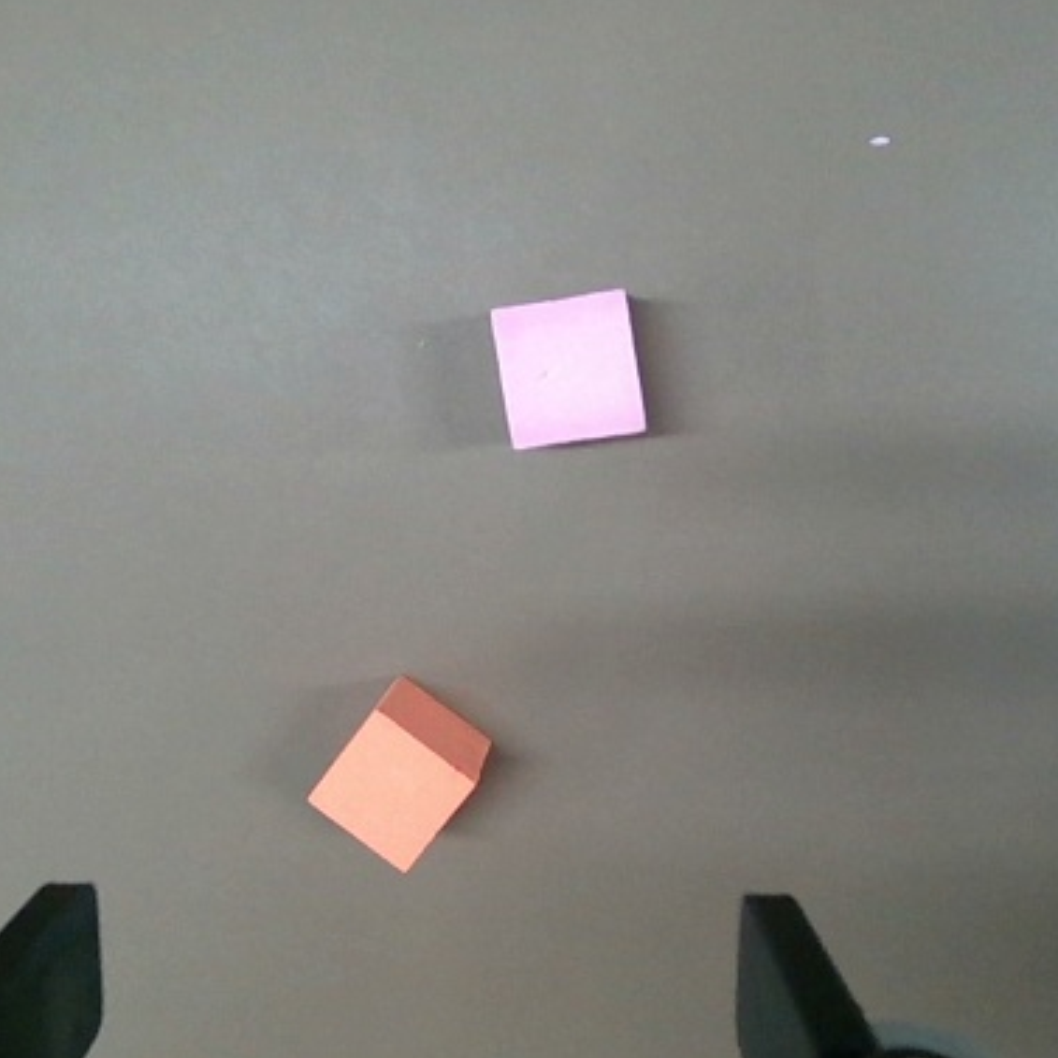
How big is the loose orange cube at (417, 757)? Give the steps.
True size ≈ 8.0 cm
Endpoints: (356, 837), (454, 710)
Apparent size = √((454 − 356)² + (837 − 710)²) = 160 px
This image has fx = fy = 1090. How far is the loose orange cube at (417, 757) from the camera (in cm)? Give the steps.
Distance = focal length × true size ÷ apparent size = 1090 × 8.0 ÷ 160 = 54.5 cm
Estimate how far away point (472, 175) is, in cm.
52.7
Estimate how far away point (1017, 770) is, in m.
0.545
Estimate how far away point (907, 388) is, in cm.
52.1
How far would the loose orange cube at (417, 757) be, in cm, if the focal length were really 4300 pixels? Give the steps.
Distance = focal length × true size ÷ apparent size = 4300 × 8.0 ÷ 160 = 215.0 cm
